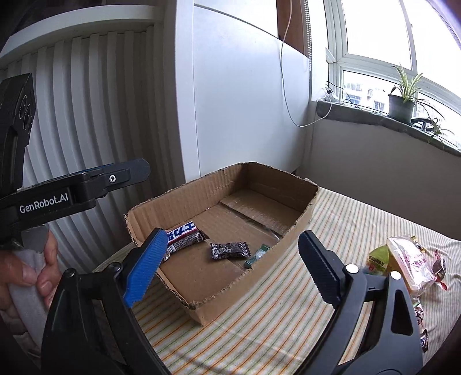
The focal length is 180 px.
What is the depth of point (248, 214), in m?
0.30
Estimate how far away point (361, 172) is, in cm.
61.7
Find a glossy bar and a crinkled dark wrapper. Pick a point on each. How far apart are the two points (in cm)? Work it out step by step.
Glossy bar: pixel (184, 234), depth: about 22.4 cm
Crinkled dark wrapper: pixel (230, 249), depth: about 21.9 cm
Offset in the image plane: about 6.3 cm
Depth offset = 22.4 - 21.9 = 0.5 cm
Straight-line distance = sqrt(offset in the image plane^2 + depth offset^2) = sqrt(6.3^2 + 0.5^2) = 6.3 cm
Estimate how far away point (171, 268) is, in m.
0.20
